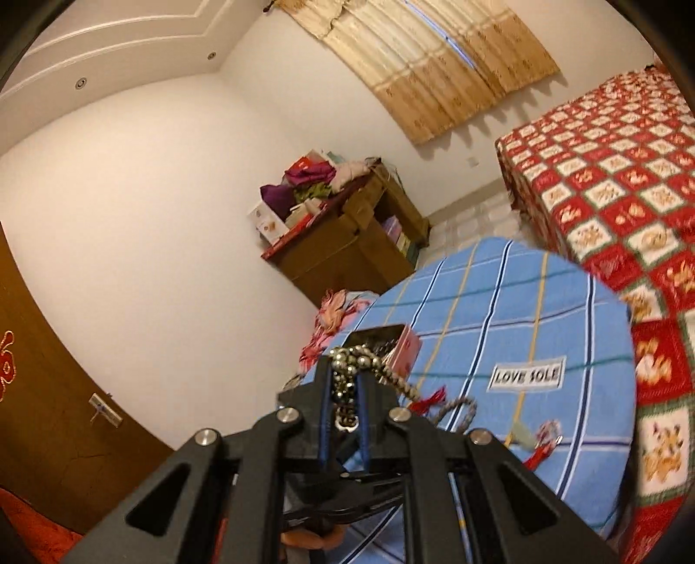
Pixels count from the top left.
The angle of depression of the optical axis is 17 deg.
